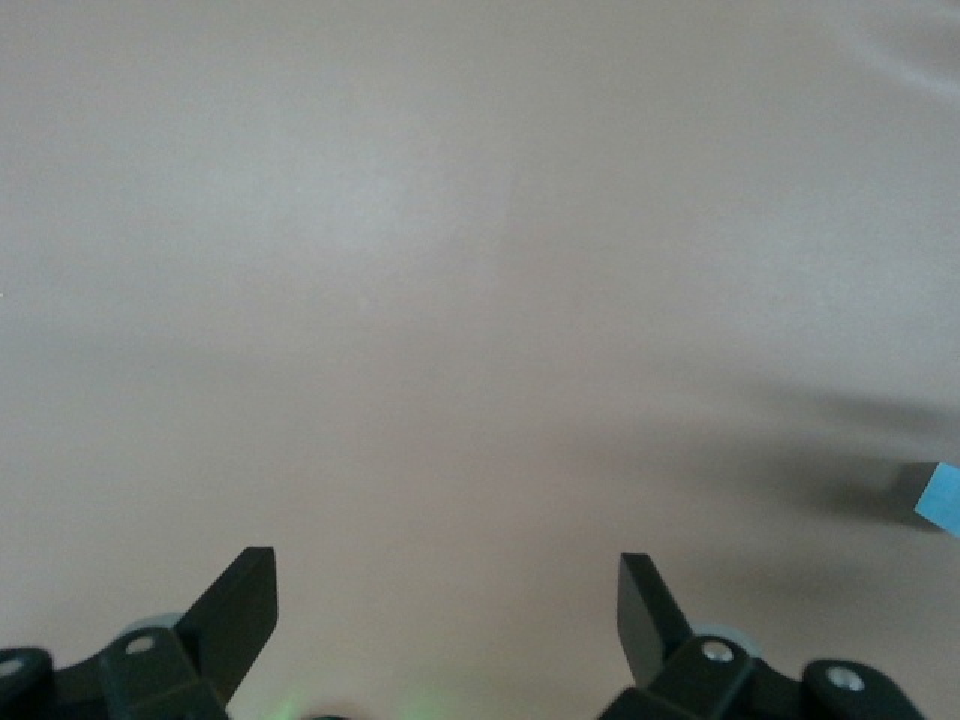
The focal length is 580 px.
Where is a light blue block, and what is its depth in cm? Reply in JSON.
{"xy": [938, 506], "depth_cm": 60.7}
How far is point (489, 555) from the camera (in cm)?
66.8
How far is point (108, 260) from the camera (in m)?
0.660
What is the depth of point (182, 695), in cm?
8.4
